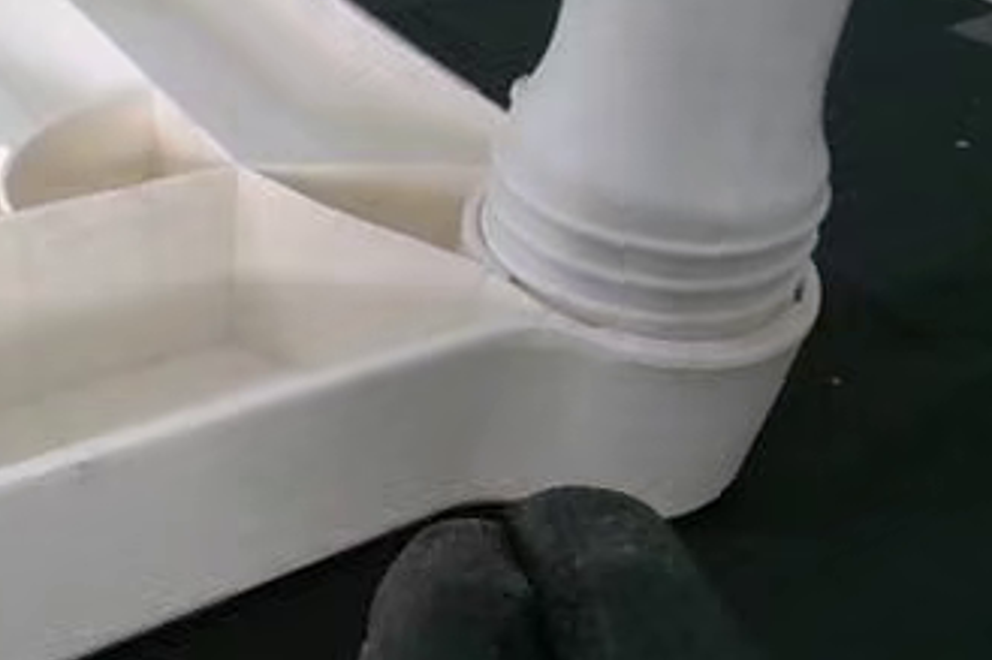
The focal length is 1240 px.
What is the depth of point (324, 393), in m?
0.156
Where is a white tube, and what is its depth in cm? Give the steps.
Pixel: (655, 200)
Opposite edges: (560, 29), (820, 94)
Span in pixels = sqrt((820 - 560)^2 + (94 - 29)^2) = 268 px
Actual span ≈ 3.6 cm
Depth = focal length * actual span / span in pixels = 1240 * 3.6 / 268 = 16.7 cm
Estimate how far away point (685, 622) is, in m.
0.075
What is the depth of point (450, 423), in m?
0.175
